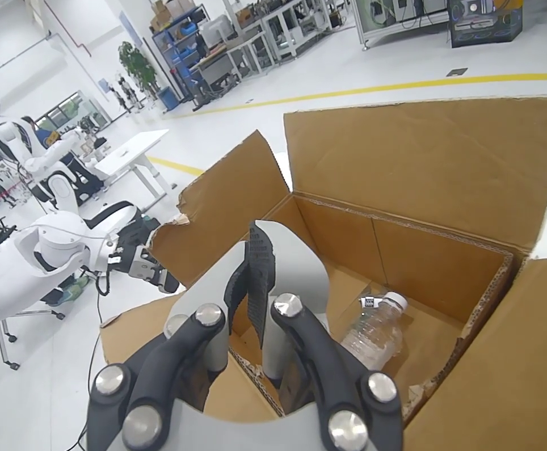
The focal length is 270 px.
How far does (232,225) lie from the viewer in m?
0.40

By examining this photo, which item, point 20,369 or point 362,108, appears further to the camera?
point 20,369

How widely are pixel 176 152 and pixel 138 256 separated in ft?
12.29

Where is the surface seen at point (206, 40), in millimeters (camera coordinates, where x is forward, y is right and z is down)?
(5256, -1306, -3520)

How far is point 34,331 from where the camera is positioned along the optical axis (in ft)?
6.72

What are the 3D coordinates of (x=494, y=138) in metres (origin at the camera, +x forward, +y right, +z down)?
(0.216, 0.168, -0.066)

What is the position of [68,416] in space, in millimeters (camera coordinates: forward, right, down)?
(1271, -1108, 1028)

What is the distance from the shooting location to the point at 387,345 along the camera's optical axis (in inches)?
13.70

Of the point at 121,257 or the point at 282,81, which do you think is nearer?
the point at 121,257

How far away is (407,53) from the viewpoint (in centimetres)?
282.9

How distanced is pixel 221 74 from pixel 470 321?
622.8cm

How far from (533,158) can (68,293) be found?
2.83 metres

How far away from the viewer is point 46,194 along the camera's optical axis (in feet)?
6.19

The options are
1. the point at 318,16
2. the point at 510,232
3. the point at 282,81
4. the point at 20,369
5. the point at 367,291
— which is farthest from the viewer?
the point at 318,16

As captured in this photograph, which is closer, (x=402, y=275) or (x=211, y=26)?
(x=402, y=275)

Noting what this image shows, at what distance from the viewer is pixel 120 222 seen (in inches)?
83.26

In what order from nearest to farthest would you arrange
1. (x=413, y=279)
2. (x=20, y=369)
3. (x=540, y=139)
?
1. (x=540, y=139)
2. (x=413, y=279)
3. (x=20, y=369)

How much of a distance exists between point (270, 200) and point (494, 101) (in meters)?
0.28

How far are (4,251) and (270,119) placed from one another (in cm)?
305.8

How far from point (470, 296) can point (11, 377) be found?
279.3 cm

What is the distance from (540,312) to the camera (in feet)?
0.56

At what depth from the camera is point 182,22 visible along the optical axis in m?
5.54

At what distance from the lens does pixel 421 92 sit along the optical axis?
7.064ft
